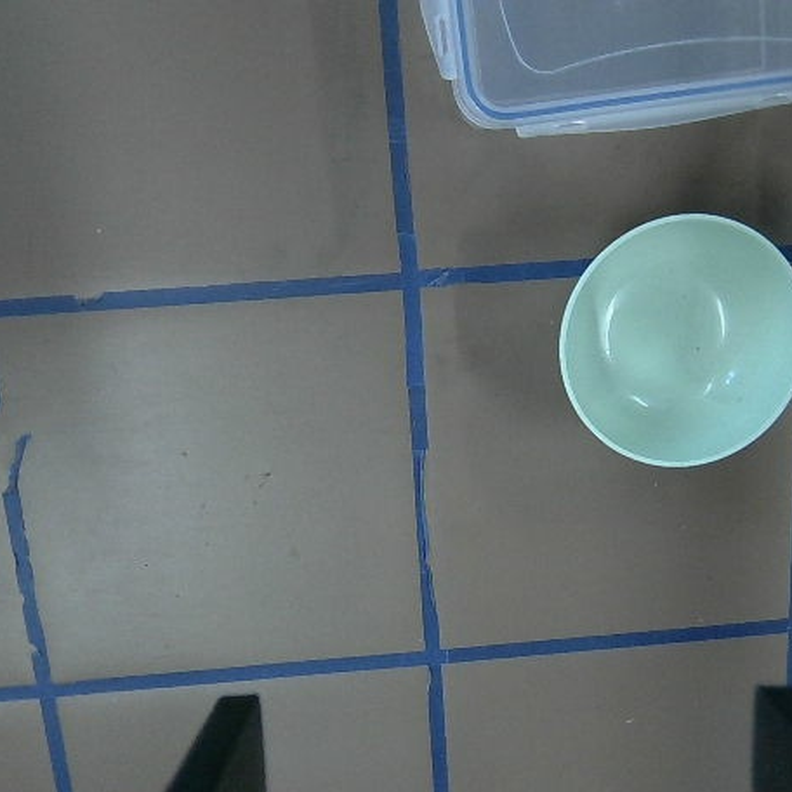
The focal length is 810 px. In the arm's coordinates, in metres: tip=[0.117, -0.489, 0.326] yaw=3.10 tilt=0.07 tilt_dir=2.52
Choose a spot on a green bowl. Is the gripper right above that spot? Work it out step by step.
Green bowl: at (685, 337)
Going straight down, the gripper lands at: (433, 432)
Error right in the picture ~ 0.152 m
Error up in the picture ~ 0.053 m
Picture right, in the arm's axes = (cos(yaw), sin(yaw)) = (cos(3.10), sin(3.10)) = (-0.999, 0.042)
Picture up, in the arm's axes = (-sin(yaw), cos(yaw)) = (-0.042, -0.999)
Move = error right * picture right + error up * picture up = 0.152 * (-0.999, 0.042) + 0.053 * (-0.042, -0.999) = (-0.154, -0.047) m
Goal = tip + move = (0.117, -0.489) + (-0.154, -0.047) = (-0.037, -0.536) m
Distance to move = sqrt((-0.154)**2 + (-0.047)**2) = 0.161 m
Lined up (within 0.02 m)? 0.161 >= 0.02, so no
